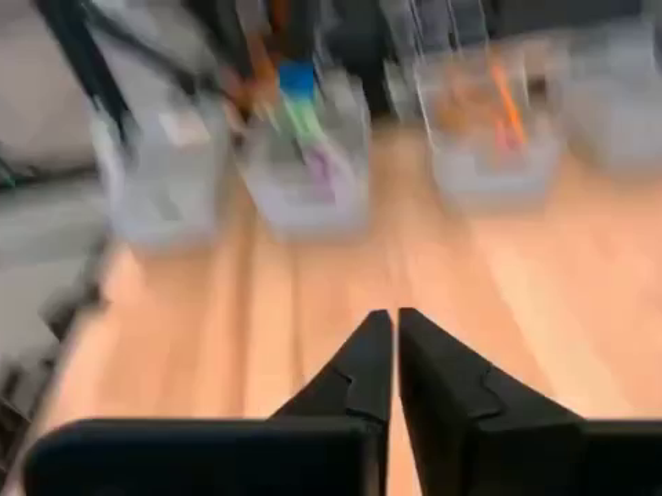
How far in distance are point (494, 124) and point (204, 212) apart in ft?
1.159

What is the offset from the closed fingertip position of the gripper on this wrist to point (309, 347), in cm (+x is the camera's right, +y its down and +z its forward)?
(-3.3, 6.9, 28.3)

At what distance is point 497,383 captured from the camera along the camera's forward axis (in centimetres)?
6.6

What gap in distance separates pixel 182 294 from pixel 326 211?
6.89 inches

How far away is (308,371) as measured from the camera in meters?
0.374

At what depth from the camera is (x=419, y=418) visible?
0.081 m

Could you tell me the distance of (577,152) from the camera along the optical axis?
541mm

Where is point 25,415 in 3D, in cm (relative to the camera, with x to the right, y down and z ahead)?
(-25.3, 13.9, 37.6)

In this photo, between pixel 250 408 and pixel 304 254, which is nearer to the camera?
pixel 250 408

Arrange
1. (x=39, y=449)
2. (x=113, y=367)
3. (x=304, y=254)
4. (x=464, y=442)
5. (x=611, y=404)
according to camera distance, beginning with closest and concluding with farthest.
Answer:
(x=39, y=449)
(x=464, y=442)
(x=611, y=404)
(x=113, y=367)
(x=304, y=254)

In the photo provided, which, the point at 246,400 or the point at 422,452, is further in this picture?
the point at 246,400

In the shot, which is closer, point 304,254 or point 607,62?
point 304,254

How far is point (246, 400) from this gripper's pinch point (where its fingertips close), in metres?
0.288

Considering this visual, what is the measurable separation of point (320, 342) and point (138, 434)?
1.202ft

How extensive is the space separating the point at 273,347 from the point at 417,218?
218 mm

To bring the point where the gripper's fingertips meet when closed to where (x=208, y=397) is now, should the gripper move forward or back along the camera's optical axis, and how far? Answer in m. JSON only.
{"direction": "forward", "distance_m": 0.265}

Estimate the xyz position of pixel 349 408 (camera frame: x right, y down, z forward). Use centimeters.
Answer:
(0.3, 2.2, 6.0)

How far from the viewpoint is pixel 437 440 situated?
0.235ft

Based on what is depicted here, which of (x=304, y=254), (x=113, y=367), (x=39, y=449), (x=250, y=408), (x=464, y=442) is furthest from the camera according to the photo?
(x=304, y=254)

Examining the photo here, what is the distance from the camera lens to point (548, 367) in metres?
0.337

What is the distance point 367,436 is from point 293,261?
45.1 cm

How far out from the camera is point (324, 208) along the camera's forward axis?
479 millimetres

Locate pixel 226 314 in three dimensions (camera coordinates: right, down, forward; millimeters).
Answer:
(-102, 66, 441)

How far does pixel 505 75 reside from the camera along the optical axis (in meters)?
0.565

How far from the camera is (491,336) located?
1.201 ft

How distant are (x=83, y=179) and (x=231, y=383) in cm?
49.3

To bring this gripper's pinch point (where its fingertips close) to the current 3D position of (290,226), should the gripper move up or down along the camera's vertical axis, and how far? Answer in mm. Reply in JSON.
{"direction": "up", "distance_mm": 43}
